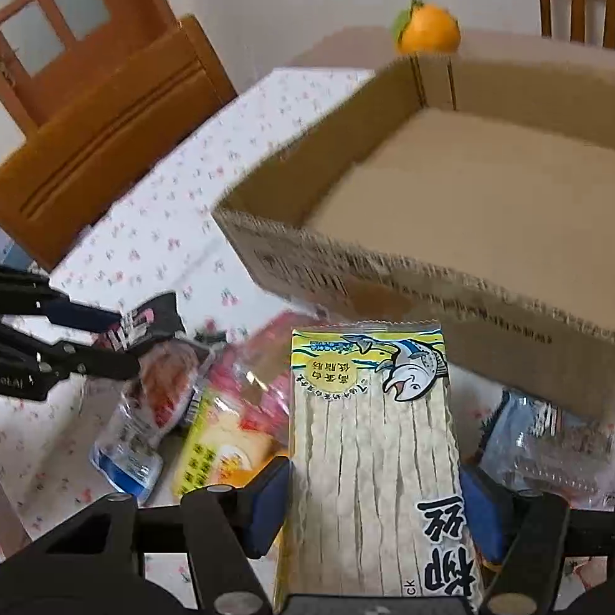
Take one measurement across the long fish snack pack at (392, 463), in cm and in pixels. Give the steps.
True size ≈ 5.0 cm
Edge pixels: (293, 463), (458, 463)
Size in the image = 458 - 293 = 165 px
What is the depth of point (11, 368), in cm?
16.7
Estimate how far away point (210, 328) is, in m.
0.326
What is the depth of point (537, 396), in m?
0.235
